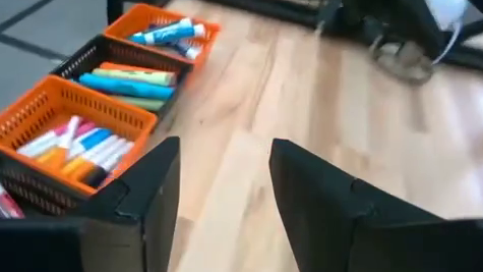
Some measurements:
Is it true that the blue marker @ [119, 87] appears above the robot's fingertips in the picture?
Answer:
Yes
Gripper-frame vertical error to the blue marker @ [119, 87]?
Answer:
Down by 79 mm
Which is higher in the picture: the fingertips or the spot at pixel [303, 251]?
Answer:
The fingertips
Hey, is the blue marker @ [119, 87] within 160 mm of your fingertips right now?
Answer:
No
